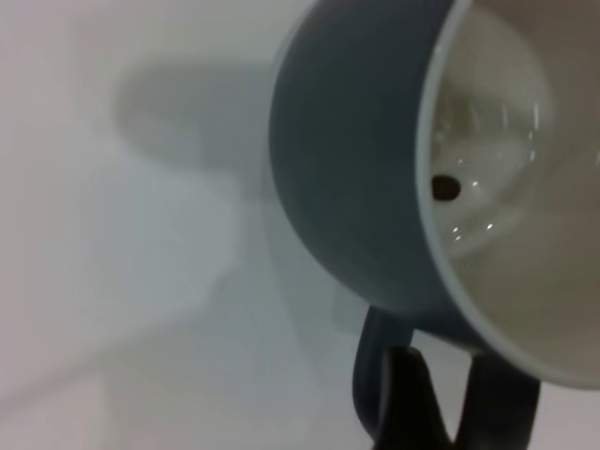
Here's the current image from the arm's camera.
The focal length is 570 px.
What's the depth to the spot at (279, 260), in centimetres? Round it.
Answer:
I'd estimate 18 centimetres.
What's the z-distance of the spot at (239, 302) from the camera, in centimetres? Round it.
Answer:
The spot at (239, 302) sits about 18 centimetres away.
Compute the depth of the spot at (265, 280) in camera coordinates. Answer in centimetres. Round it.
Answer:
It's 18 centimetres away.
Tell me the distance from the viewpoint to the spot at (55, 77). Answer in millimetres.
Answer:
Depth: 153 millimetres.
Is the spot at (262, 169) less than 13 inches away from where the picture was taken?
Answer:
yes
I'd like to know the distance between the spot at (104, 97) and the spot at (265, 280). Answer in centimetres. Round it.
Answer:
Around 7 centimetres, point to point.
